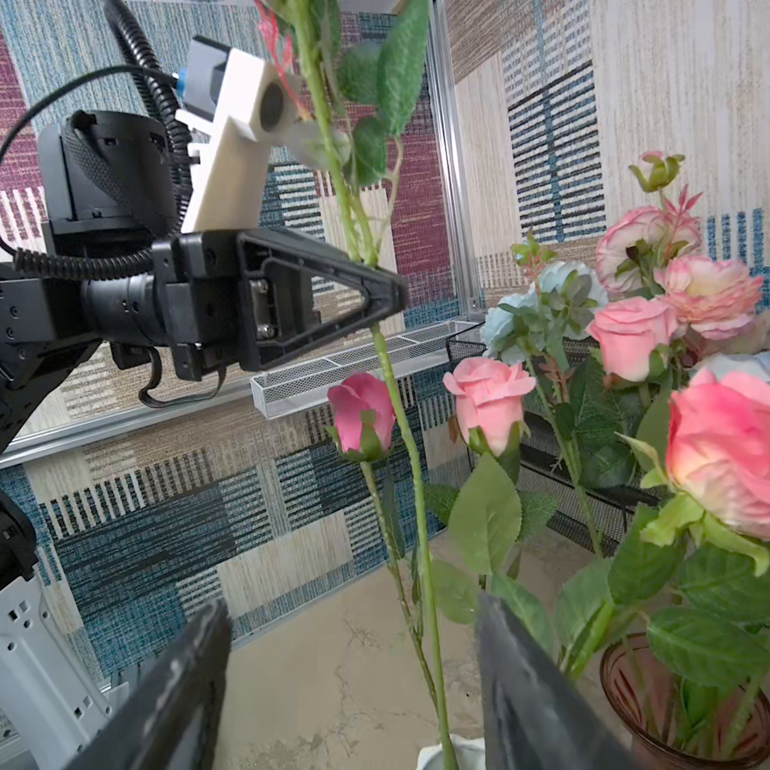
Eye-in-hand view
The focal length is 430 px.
EE-frame delta to the vase located at (619, 675) (millimeters; positive means right and down and forward): 208, 253, 138
approach-axis distance from the gripper tips to the pink rose located at (491, 386) (millimeters): 167
fingertip-to-pink rose located at (491, 386) lateral offset (millimeters; positive means right): 85
